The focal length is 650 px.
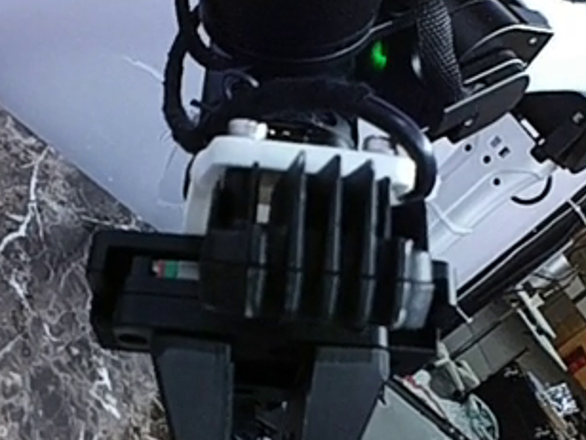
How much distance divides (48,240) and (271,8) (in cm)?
40.3

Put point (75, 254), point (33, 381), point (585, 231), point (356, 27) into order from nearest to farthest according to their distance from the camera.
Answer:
point (356, 27), point (33, 381), point (75, 254), point (585, 231)

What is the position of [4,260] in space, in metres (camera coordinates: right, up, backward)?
(-0.214, -0.027, -0.452)

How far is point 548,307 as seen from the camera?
154.67 inches

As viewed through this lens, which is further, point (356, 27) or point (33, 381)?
point (33, 381)

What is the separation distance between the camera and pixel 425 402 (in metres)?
0.973

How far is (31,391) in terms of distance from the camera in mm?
382

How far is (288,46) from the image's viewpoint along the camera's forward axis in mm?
182

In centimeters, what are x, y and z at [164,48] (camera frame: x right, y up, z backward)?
(-13.1, 17.9, -65.6)

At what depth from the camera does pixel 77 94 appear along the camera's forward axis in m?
0.665

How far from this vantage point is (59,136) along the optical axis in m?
0.682

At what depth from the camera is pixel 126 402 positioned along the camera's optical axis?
0.452 metres

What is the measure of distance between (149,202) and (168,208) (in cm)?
2.3

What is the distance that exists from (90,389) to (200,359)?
1.020 feet

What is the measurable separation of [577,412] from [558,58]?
391.3 centimetres

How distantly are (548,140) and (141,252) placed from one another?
37.0 centimetres

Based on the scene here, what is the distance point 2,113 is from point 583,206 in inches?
26.96

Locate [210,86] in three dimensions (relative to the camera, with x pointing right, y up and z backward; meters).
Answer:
(-0.028, 0.046, -0.221)

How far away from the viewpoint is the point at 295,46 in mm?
182

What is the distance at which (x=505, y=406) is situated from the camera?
3516 mm

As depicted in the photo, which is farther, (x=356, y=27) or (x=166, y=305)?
(x=356, y=27)

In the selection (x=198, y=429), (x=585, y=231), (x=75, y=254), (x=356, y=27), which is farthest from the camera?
(x=585, y=231)
